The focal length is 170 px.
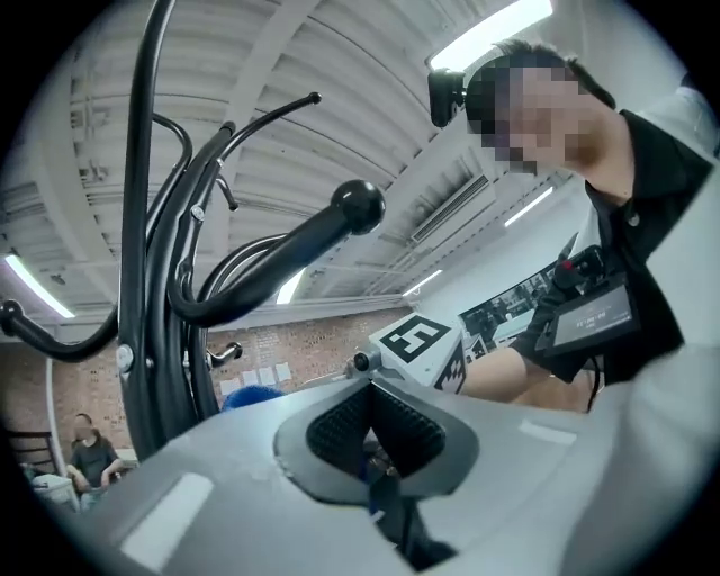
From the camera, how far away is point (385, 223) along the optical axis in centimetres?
200.8

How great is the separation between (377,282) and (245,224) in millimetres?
2683

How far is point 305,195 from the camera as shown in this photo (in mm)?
1576

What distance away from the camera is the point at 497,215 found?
9.977ft

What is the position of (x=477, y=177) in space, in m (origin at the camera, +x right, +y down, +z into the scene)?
(1.489, -1.587, 1.779)

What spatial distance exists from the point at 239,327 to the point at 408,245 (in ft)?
10.988

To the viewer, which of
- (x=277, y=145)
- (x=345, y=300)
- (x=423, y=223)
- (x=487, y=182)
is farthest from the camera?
(x=345, y=300)

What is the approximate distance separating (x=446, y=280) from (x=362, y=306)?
8.015 ft

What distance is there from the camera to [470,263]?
3.968 meters

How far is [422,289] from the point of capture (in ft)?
16.783

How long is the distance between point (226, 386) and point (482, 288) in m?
5.653

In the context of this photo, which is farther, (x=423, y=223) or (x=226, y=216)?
(x=423, y=223)

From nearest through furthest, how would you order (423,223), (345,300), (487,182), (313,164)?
1. (313,164)
2. (487,182)
3. (423,223)
4. (345,300)

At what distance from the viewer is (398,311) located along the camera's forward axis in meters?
5.267

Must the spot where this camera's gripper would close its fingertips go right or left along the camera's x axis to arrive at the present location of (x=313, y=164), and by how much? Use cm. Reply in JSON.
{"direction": "left", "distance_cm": 50.4}

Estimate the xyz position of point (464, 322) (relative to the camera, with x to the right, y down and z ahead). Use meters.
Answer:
(2.714, 0.777, 4.353)

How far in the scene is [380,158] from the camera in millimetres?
1464

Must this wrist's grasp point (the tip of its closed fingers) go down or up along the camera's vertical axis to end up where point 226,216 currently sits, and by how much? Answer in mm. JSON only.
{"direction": "up", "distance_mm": 722}

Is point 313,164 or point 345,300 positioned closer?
point 313,164

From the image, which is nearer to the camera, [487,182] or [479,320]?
[487,182]

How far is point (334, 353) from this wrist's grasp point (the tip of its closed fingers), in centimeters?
348.5

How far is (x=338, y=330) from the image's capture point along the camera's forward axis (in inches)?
144.32

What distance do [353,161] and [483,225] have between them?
3.398m

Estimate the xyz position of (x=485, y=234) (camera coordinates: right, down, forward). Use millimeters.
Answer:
(2895, -1474, 3541)

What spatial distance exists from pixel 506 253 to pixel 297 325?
4945 mm

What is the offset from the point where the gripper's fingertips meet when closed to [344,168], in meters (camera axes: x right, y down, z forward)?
(-0.229, -1.316, 1.346)

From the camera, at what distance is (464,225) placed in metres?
2.671
